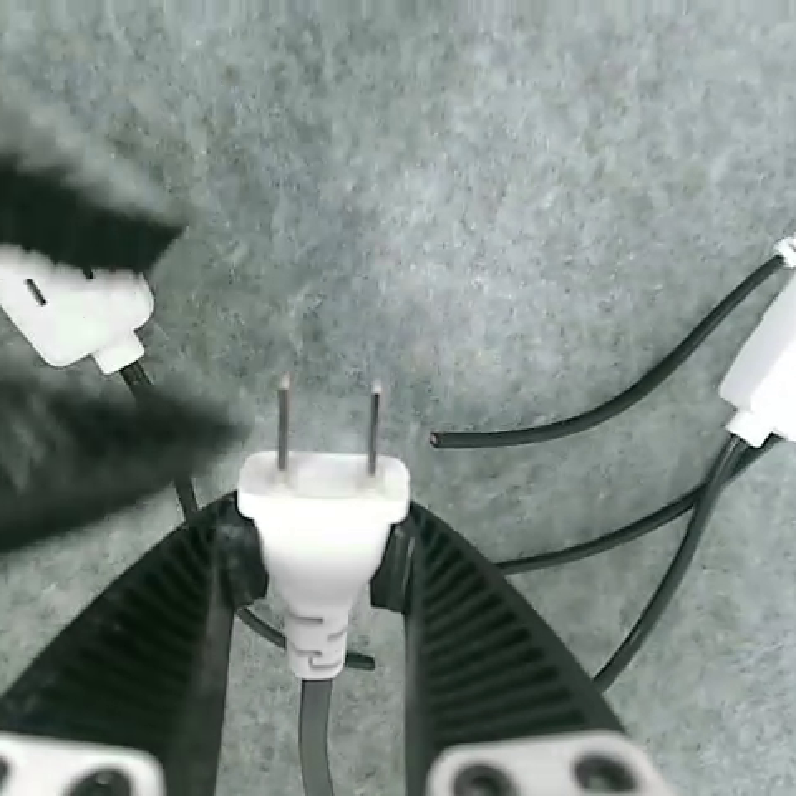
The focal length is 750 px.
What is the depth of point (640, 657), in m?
0.277
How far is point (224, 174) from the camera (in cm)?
19.6
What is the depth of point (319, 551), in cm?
11.9
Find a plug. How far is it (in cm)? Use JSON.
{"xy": [324, 509], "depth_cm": 11.6}
